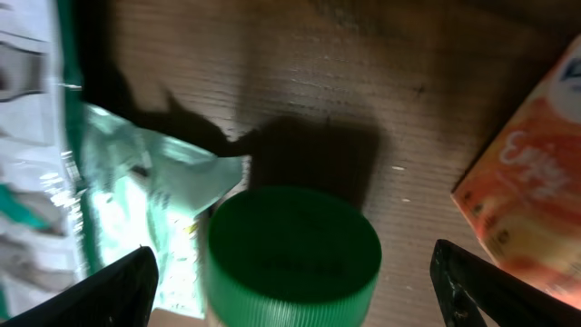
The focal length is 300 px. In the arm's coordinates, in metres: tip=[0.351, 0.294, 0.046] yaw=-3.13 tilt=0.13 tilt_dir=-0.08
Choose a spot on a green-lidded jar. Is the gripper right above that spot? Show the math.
Green-lidded jar: pixel (293, 257)
Going straight down, the gripper lands at: (287, 270)
Error right in the picture: about 0.002 m
Error up in the picture: about 0.001 m
Picture right, in the arm's axes = (cos(yaw), sin(yaw)) = (cos(-3.13), sin(-3.13)) = (-1.000, -0.012)
Picture up, in the arm's axes = (-sin(yaw), cos(yaw)) = (0.012, -1.000)
Move = error right * picture right + error up * picture up = 0.002 * (-1.000, -0.012) + 0.001 * (0.012, -1.000) = (-0.002, -0.001) m
Goal = tip + move = (0.351, 0.294) + (-0.002, -0.001) = (0.349, 0.293) m
Distance to move = sqrt((-0.002)^2 + (-0.001)^2) = 0.002 m
Lined up (within 0.02 m)? 0.002 < 0.02, so yes
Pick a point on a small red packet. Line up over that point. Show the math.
Small red packet: pixel (517, 192)
Going straight down, the gripper lands at: (287, 270)
Error right in the picture: about 0.076 m
Error up in the picture: about 0.021 m
Picture right, in the arm's axes = (cos(yaw), sin(yaw)) = (cos(-3.13), sin(-3.13)) = (-1.000, -0.012)
Picture up, in the arm's axes = (-sin(yaw), cos(yaw)) = (0.012, -1.000)
Move = error right * picture right + error up * picture up = 0.076 * (-1.000, -0.012) + 0.021 * (0.012, -1.000) = (-0.076, -0.022) m
Goal = tip + move = (0.351, 0.294) + (-0.076, -0.022) = (0.275, 0.272) m
Distance to move = sqrt((-0.076)^2 + (-0.022)^2) = 0.079 m
Lined up already (within 0.02 m)? 0.079 >= 0.02, so no
